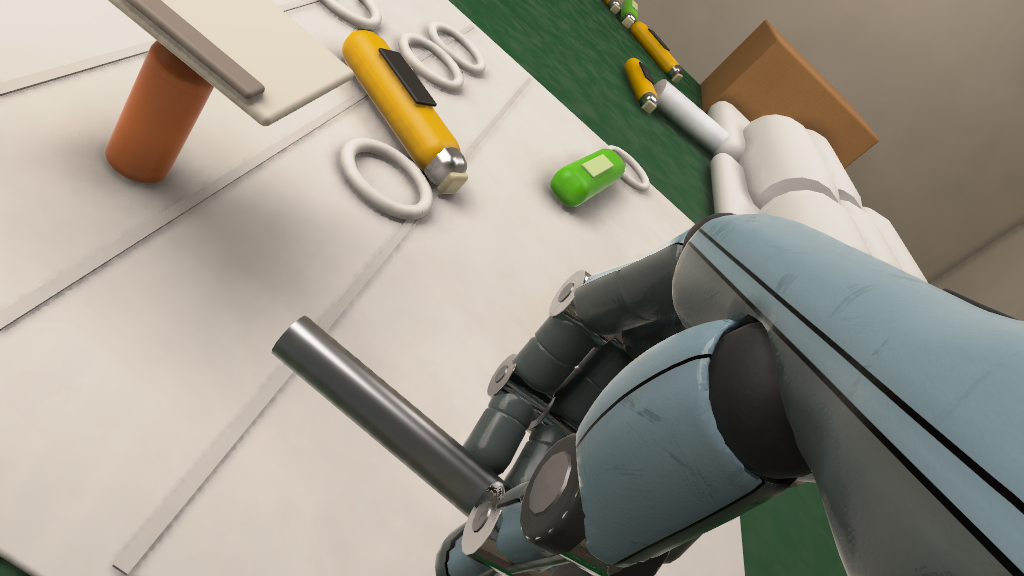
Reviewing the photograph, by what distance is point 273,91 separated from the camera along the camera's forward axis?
39.9 cm

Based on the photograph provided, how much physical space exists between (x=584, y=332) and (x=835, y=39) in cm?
272.0

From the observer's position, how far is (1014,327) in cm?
7.3

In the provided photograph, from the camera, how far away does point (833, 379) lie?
8.3 cm

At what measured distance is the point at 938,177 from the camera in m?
2.641

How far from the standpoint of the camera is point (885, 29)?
95.87 inches

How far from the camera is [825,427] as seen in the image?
0.081 metres

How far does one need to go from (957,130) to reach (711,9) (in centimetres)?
102.6

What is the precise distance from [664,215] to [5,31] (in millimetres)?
933

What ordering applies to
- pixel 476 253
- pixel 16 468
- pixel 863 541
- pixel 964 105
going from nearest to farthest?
pixel 863 541 < pixel 16 468 < pixel 476 253 < pixel 964 105

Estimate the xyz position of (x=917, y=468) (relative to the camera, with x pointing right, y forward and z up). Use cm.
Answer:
(3.8, 6.4, -1.7)

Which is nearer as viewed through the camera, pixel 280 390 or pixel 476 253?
pixel 280 390

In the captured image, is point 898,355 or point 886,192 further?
point 886,192

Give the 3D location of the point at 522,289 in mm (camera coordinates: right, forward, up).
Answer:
(11, 718, -2)

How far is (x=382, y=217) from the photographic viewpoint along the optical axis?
2.093ft

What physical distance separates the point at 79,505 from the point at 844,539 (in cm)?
36.2

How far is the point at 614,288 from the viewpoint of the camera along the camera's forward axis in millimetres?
179

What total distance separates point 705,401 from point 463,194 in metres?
0.678

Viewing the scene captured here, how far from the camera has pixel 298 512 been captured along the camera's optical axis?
15.69 inches

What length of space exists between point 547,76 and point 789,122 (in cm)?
76.7

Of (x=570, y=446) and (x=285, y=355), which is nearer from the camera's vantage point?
(x=570, y=446)

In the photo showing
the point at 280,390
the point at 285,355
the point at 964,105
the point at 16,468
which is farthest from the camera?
the point at 964,105

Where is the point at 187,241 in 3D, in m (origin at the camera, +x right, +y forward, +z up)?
(-0.225, 0.472, 0.032)
